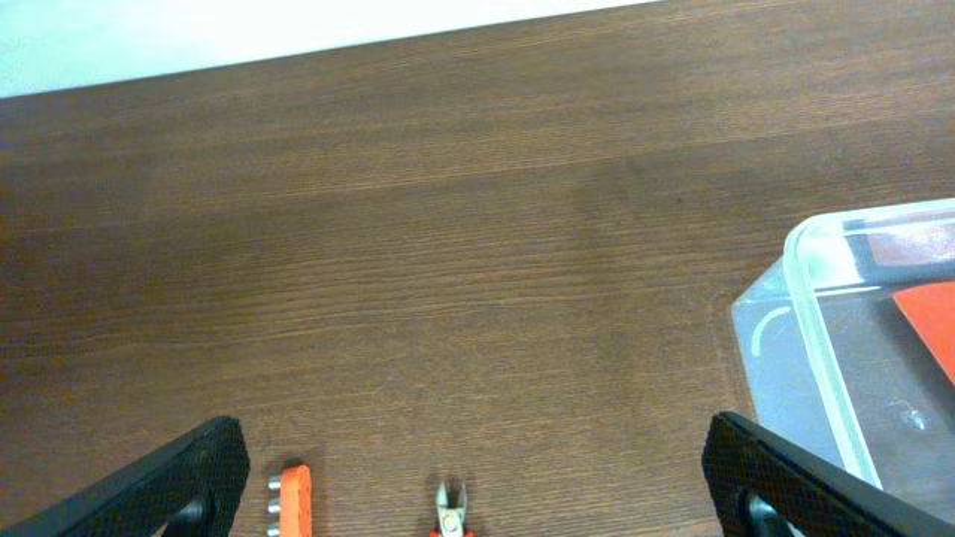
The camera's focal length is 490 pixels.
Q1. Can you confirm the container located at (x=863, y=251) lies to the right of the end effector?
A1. Yep

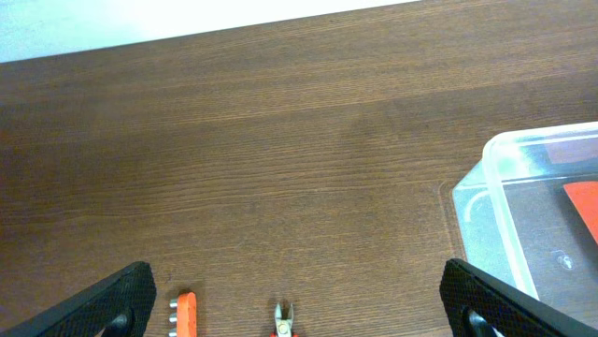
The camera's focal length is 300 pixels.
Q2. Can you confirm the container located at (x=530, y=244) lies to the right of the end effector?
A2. Yep

